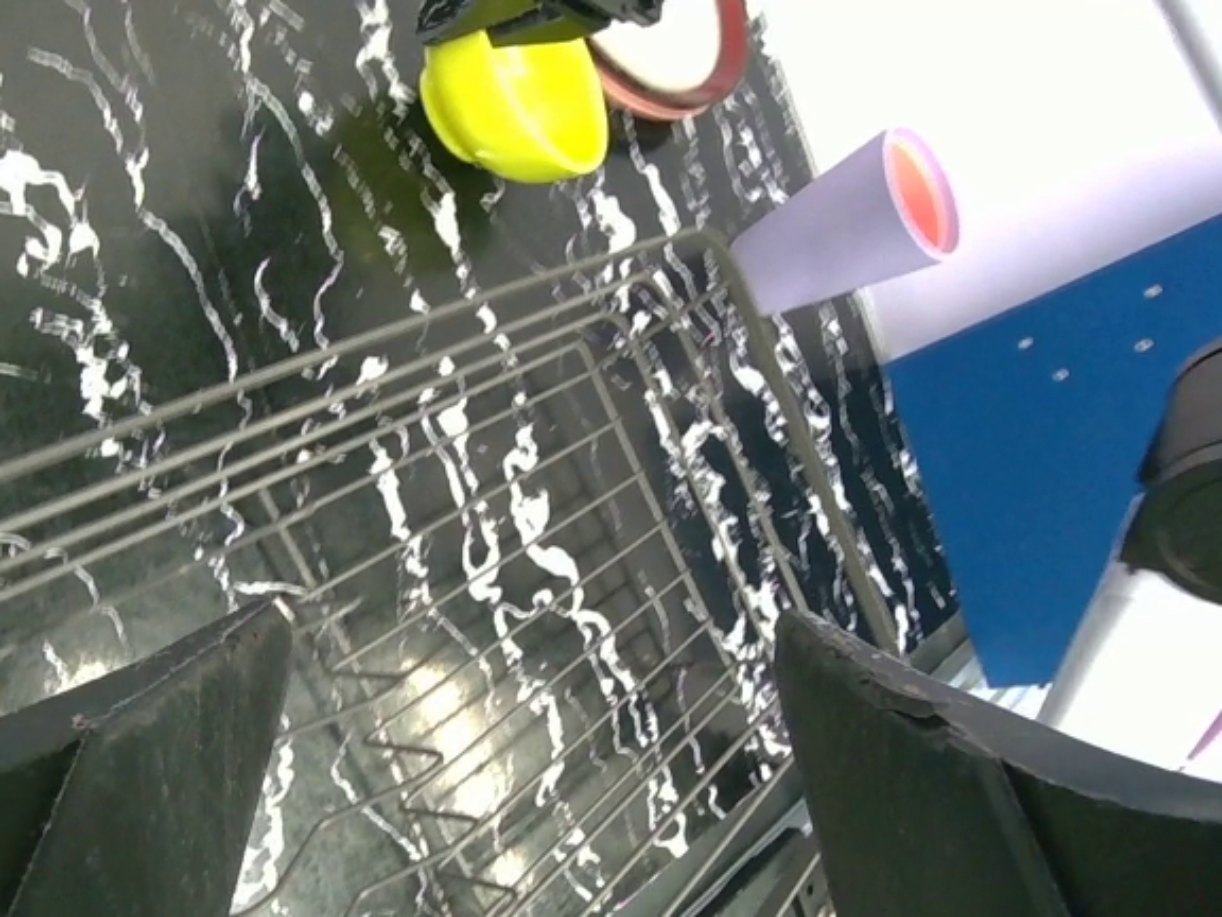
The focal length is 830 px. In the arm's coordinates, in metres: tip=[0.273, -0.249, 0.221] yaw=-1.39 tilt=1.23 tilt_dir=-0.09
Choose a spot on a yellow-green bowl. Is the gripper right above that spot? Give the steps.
Yellow-green bowl: pixel (516, 111)
Going straight down, the gripper lands at: (197, 685)
Error right in the image ~ 0.085 m
Error up in the image ~ 0.254 m
Image right, in the arm's axes = (cos(yaw), sin(yaw)) = (cos(-1.39), sin(-1.39)) = (0.180, -0.984)
Image up, in the arm's axes = (-sin(yaw), cos(yaw)) = (0.984, 0.180)
Move = error right * image right + error up * image up = 0.085 * (0.180, -0.984) + 0.254 * (0.984, 0.180) = (0.265, -0.038) m
New position = tip + move = (0.273, -0.249) + (0.265, -0.038) = (0.538, -0.287) m
Length of the move = sqrt(0.265**2 + (-0.038)**2) = 0.268 m
Lined up (within 0.02 m)? 0.268 >= 0.02, so no
